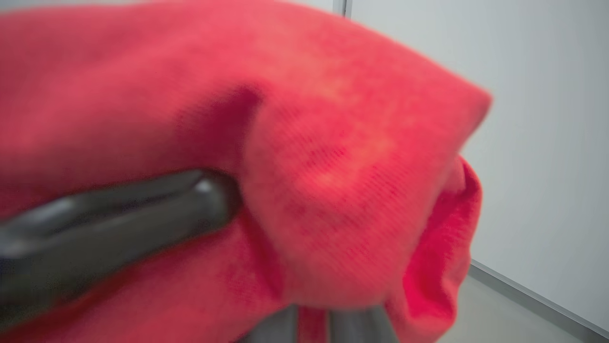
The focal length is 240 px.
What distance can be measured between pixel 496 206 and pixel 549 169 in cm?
14.7

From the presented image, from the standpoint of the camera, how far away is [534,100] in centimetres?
49.6

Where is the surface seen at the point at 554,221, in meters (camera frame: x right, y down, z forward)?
(0.590, 0.118, 0.522)

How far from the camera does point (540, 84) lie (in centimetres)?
48.3

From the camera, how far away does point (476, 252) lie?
66.7cm

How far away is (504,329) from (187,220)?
2.892 ft

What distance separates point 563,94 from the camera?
45.9 cm

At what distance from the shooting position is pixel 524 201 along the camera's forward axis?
1.828 feet

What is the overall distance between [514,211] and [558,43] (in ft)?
1.274

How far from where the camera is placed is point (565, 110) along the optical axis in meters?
0.464

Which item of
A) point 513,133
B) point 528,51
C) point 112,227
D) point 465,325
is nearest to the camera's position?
point 112,227

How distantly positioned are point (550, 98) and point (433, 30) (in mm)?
310

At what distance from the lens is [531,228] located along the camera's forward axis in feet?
1.832

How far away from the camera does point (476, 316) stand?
0.628 m

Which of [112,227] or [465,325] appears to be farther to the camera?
[465,325]

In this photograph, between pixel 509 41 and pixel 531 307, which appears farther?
pixel 531 307

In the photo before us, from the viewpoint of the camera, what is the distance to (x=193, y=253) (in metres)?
0.061

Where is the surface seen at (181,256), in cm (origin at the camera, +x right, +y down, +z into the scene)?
(-3.2, 2.2, 6.1)

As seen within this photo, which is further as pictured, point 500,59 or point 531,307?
point 531,307

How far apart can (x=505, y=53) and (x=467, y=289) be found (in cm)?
64.2

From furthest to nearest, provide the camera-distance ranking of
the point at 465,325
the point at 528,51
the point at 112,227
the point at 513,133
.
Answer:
the point at 465,325, the point at 513,133, the point at 528,51, the point at 112,227

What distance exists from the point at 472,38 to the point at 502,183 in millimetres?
367

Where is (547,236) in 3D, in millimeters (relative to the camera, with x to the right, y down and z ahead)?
(590, 159, 539)
